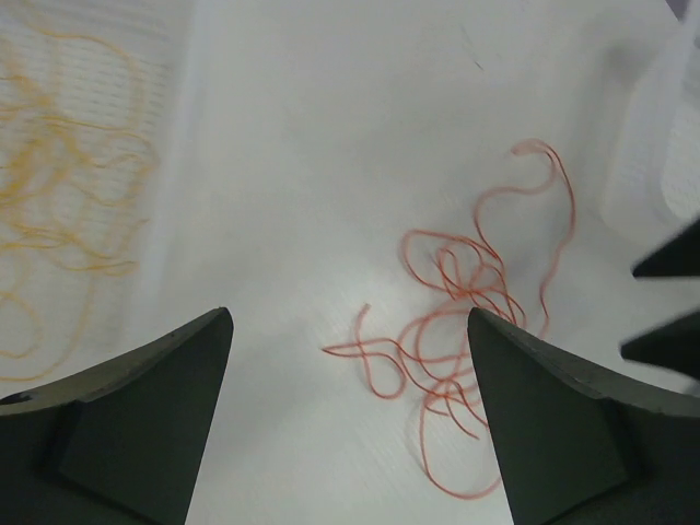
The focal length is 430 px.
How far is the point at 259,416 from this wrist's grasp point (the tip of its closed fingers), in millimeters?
245

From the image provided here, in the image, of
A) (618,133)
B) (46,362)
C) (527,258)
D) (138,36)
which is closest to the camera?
(46,362)

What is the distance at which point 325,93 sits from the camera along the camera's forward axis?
16.32 inches

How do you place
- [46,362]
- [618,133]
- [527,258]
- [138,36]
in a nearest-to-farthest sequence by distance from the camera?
[46,362], [138,36], [527,258], [618,133]

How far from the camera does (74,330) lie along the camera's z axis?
34.5 cm

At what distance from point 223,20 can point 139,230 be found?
21.8cm

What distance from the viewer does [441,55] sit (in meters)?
0.446

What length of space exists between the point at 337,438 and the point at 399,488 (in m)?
0.072

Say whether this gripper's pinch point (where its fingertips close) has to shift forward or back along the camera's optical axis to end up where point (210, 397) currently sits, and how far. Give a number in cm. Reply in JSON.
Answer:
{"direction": "back", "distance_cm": 1.9}

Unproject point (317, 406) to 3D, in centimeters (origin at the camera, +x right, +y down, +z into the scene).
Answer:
(-1.6, 11.5, 37.1)

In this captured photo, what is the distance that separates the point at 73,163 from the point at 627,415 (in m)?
0.411

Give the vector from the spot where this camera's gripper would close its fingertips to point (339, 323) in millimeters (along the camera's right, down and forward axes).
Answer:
(4, 27, 235)

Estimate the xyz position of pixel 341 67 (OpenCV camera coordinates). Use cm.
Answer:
(0.6, -20.4, 42.2)

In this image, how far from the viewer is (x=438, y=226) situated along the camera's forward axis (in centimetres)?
41.5

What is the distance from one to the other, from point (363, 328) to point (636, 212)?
325 mm

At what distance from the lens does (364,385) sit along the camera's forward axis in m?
0.380

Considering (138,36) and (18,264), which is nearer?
(18,264)

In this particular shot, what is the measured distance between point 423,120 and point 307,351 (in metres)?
0.256

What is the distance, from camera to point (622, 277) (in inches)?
17.51

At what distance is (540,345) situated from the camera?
10.6cm

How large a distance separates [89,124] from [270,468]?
328mm

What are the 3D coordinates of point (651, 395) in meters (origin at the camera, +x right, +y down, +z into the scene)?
(0.057, 0.022, 0.075)

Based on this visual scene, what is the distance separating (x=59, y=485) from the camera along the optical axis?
0.067 m

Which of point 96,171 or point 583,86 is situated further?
point 583,86

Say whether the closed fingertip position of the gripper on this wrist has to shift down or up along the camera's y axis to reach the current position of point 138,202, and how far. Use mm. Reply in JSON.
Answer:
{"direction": "up", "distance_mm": 77}

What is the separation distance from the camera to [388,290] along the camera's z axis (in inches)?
15.64
